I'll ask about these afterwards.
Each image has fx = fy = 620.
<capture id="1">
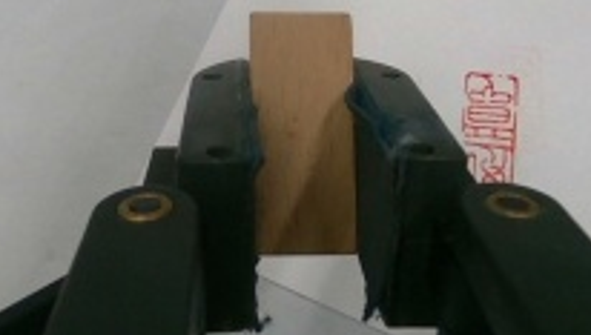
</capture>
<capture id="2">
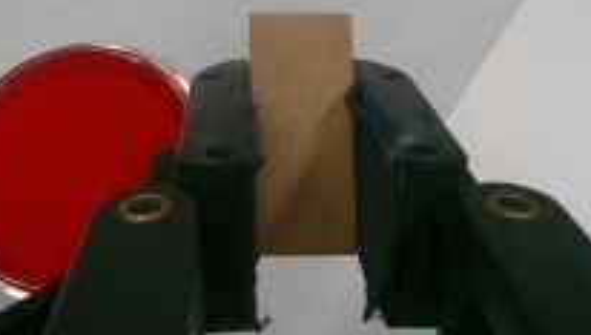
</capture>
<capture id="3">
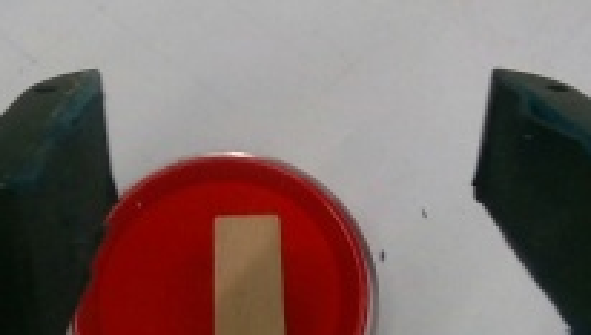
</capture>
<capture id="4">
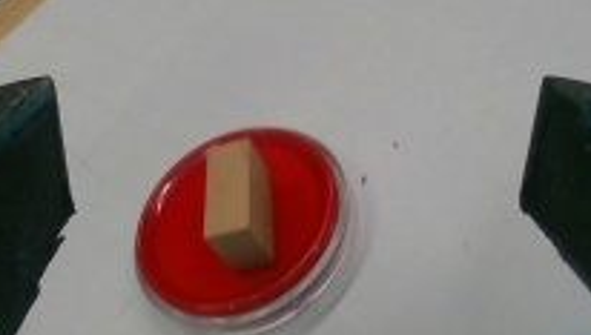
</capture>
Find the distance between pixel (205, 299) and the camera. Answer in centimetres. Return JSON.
{"answer_cm": 19.9}
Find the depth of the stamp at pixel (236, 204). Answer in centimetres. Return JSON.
{"answer_cm": 18.8}
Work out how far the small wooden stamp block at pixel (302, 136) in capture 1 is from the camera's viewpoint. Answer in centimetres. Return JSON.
{"answer_cm": 10.2}
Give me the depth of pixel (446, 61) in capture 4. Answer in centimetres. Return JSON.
{"answer_cm": 24.4}
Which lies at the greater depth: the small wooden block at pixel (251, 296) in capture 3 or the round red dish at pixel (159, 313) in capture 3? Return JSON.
{"answer": "round red dish"}
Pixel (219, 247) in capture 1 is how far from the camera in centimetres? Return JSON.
{"answer_cm": 8.3}
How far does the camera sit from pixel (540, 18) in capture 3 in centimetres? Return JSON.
{"answer_cm": 21.3}
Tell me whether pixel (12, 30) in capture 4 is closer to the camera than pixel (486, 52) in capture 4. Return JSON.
{"answer": false}
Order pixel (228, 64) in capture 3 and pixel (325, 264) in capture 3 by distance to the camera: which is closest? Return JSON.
{"answer": "pixel (325, 264) in capture 3"}
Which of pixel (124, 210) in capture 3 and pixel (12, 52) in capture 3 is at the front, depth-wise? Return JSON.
{"answer": "pixel (124, 210) in capture 3"}
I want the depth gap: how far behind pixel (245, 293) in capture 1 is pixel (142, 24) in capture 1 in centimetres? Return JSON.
{"answer_cm": 7.8}
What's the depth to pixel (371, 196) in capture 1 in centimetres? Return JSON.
{"answer_cm": 9.5}
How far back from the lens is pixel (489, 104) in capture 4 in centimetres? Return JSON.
{"answer_cm": 22.5}
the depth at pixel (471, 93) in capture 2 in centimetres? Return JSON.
{"answer_cm": 19.7}
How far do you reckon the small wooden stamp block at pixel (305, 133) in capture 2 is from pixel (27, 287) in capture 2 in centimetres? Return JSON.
{"answer_cm": 10.5}
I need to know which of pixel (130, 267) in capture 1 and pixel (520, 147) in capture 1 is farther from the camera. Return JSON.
{"answer": "pixel (520, 147) in capture 1"}
